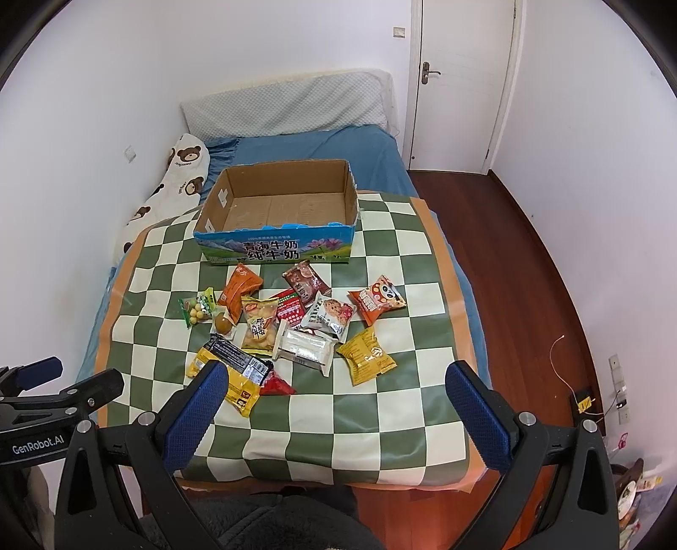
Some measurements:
Locate a blue sheet with one point.
(305, 148)

